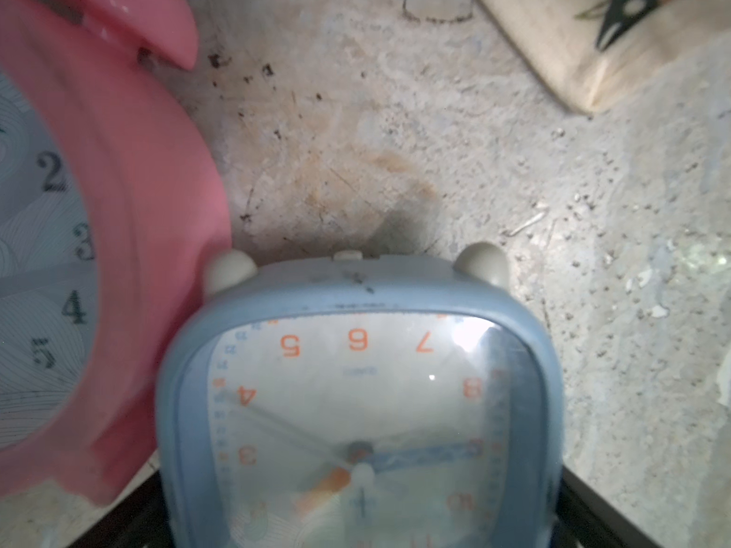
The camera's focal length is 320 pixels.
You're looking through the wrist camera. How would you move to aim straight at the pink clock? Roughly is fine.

left by 0.07 metres, then up by 0.07 metres

